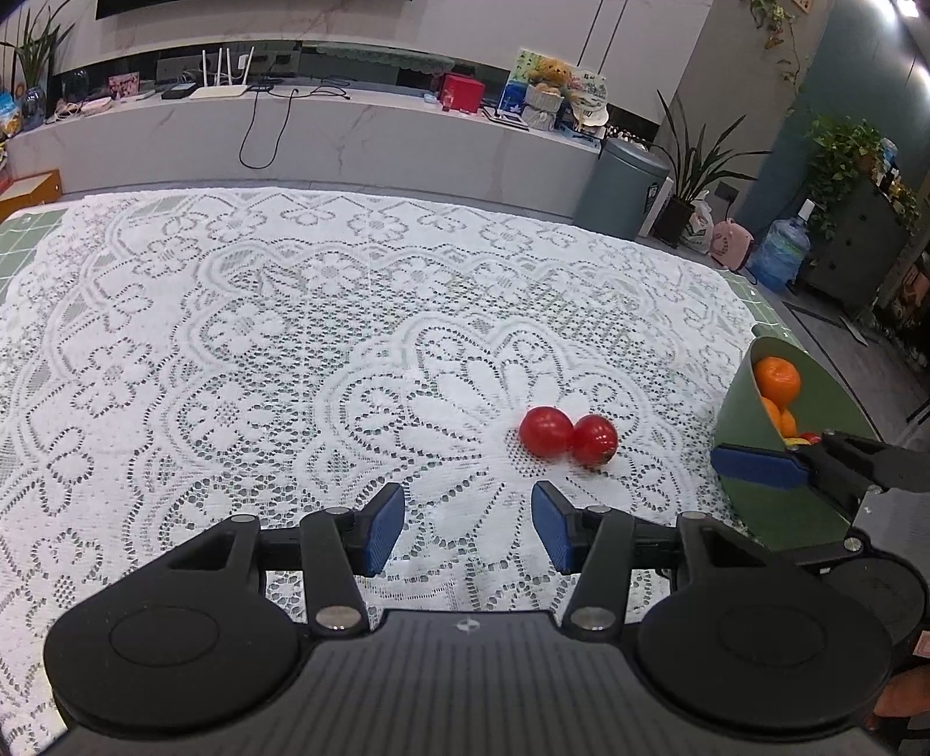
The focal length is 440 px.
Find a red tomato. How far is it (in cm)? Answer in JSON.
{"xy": [547, 426], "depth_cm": 24.9}
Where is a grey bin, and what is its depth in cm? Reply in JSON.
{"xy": [628, 177], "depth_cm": 128.5}
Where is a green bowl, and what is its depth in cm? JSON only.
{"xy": [796, 518], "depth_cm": 20.5}
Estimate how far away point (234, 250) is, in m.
0.320
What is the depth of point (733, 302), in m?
0.532
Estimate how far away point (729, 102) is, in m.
1.466
